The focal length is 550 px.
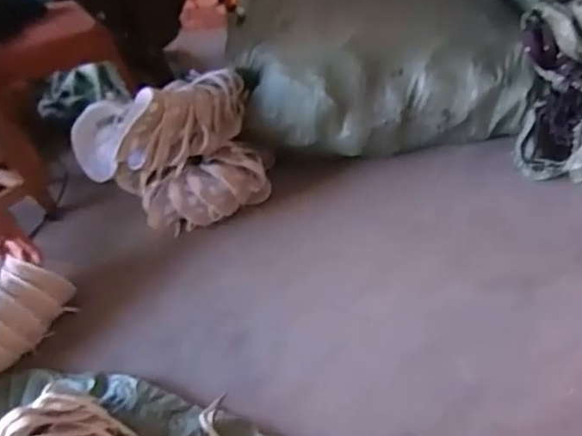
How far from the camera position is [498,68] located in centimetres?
155.9

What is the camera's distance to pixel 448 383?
43.16 inches

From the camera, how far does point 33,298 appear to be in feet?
4.557

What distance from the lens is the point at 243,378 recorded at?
1.271 meters

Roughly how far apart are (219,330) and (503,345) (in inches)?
26.11

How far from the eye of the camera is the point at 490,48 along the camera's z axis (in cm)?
159.6

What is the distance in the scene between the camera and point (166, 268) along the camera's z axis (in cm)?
163.2

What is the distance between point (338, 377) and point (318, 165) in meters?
0.798

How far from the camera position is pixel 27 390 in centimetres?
128.2

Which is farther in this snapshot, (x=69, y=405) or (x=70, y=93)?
(x=70, y=93)

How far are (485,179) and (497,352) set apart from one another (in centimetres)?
70.1

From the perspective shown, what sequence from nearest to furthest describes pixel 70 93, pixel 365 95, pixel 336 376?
pixel 336 376
pixel 365 95
pixel 70 93

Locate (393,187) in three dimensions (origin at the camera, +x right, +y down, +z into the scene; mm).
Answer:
(325, -95, 1688)

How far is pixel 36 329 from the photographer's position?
1.398m

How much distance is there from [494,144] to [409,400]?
1008 mm

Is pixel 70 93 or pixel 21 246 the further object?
pixel 70 93

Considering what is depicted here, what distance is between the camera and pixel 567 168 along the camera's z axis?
1451 mm

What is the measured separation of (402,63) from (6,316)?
45.70 inches

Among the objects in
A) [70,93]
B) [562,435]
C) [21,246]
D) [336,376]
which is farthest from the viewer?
[70,93]

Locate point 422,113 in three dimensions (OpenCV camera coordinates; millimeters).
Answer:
(404, -322, 1645)

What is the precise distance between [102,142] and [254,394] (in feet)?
2.653

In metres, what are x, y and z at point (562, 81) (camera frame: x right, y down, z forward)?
(0.785, -0.403, 1.481)

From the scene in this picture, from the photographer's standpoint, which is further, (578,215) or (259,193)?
(259,193)
